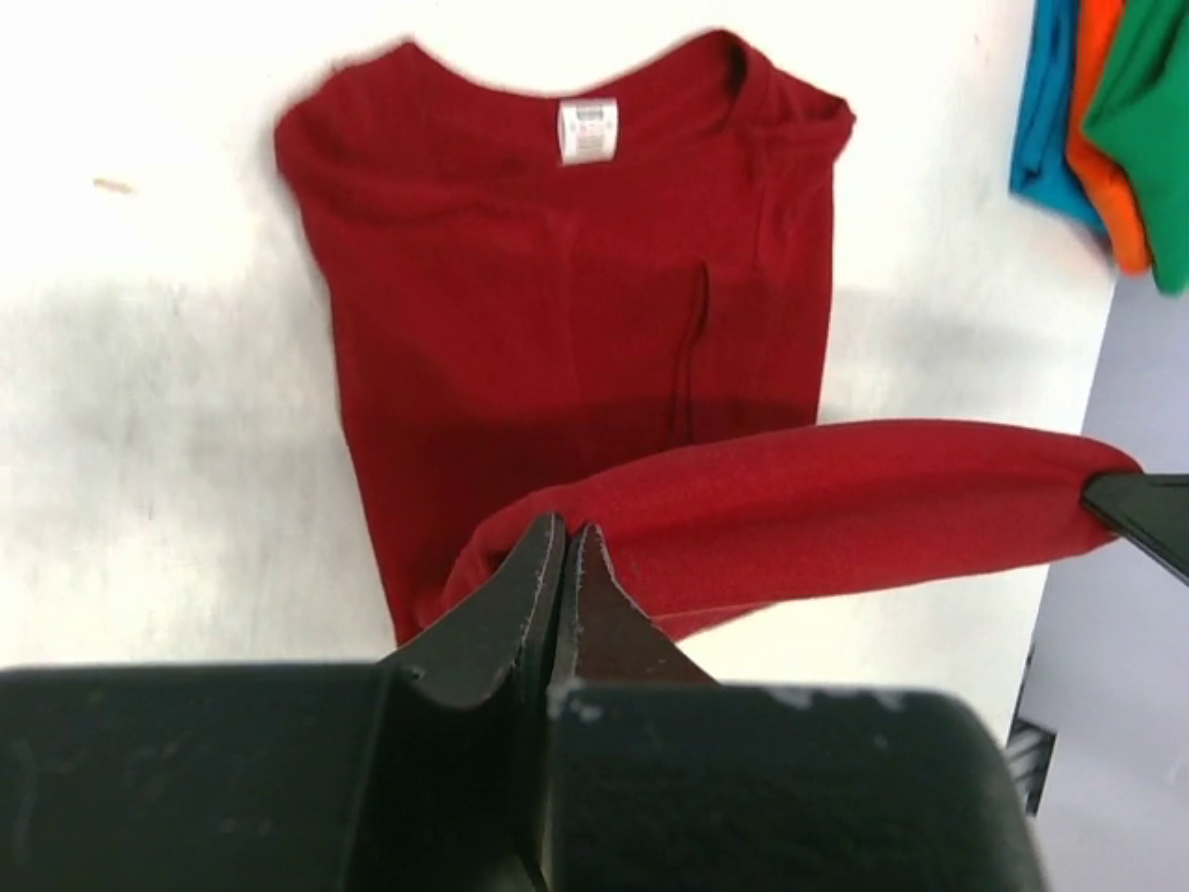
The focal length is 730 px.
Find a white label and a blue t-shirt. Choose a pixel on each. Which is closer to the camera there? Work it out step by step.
White label: pixel (587, 131), depth ≈ 29.7 cm
Blue t-shirt: pixel (1050, 103), depth ≈ 46.6 cm
Comparison: 29.7 < 46.6
Answer: white label
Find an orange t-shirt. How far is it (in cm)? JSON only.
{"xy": [1110, 192], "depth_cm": 48.3}
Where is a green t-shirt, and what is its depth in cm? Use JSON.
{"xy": [1152, 131], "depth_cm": 43.4}
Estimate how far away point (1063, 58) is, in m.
0.461
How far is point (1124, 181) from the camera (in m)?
0.477
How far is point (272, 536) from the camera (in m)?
0.263
